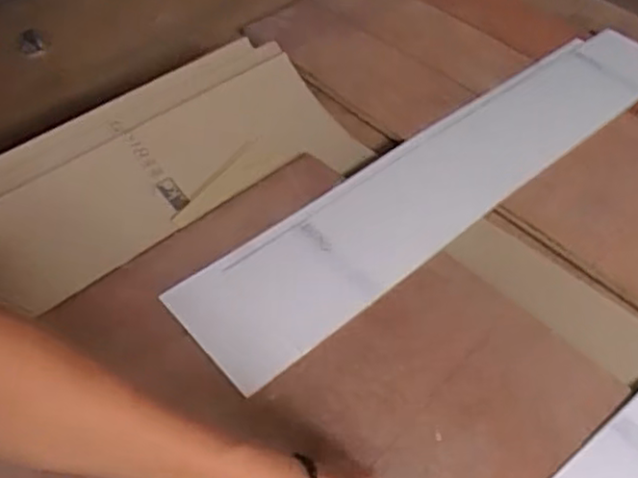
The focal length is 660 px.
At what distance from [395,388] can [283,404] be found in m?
0.100

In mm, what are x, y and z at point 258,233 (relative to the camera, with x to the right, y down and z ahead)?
(-62, -7, 717)

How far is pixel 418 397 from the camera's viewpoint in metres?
0.591

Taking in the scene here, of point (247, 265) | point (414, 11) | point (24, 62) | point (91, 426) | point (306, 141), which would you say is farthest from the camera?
point (24, 62)

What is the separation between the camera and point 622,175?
734 mm

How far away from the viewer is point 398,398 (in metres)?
0.593

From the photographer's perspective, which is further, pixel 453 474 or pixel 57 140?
pixel 57 140

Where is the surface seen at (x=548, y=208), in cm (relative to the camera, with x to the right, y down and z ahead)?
(25.6, -3.4, 71.0)

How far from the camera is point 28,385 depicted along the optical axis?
1.148ft

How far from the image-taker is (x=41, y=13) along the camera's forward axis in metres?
1.086

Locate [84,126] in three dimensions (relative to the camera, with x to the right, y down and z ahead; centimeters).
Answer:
(-24.4, -12.0, 72.9)

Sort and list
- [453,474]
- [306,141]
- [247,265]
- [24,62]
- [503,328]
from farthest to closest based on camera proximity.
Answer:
[24,62]
[306,141]
[247,265]
[503,328]
[453,474]

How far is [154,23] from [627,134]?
0.724m

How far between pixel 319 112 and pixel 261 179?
0.463 ft

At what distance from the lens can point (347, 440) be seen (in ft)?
1.893

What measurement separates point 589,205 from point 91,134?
1.794 feet

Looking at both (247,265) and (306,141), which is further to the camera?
(306,141)

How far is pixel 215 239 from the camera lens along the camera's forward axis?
724 millimetres

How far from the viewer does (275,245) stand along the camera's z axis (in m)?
0.707

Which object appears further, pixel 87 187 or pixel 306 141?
pixel 306 141

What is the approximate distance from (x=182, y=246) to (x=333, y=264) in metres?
0.163

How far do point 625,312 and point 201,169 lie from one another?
53.8 cm

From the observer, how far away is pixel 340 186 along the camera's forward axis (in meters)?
0.757
